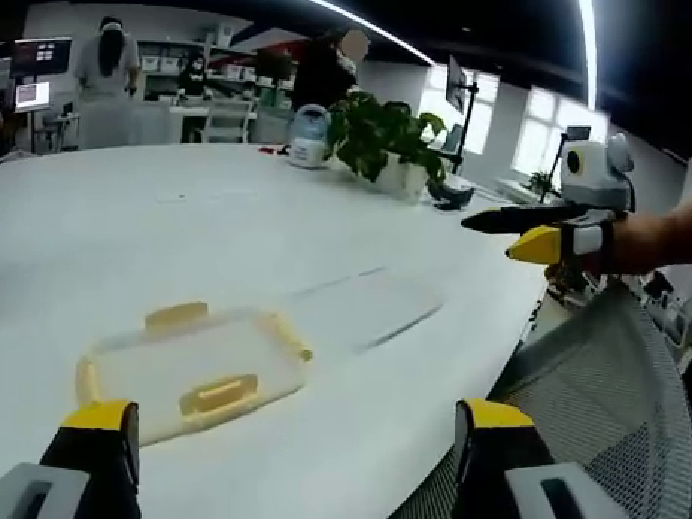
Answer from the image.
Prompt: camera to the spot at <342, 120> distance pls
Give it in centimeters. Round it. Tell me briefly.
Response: 88 centimetres, roughly.

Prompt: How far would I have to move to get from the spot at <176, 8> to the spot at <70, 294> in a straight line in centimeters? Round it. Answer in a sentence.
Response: My estimate is 619 centimetres.

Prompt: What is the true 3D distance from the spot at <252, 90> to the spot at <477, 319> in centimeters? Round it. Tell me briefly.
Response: Roughly 492 centimetres.

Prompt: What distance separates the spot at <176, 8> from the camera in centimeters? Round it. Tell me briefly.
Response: 364 centimetres from the camera.

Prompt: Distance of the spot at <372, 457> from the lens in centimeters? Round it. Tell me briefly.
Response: Depth: 20 centimetres.

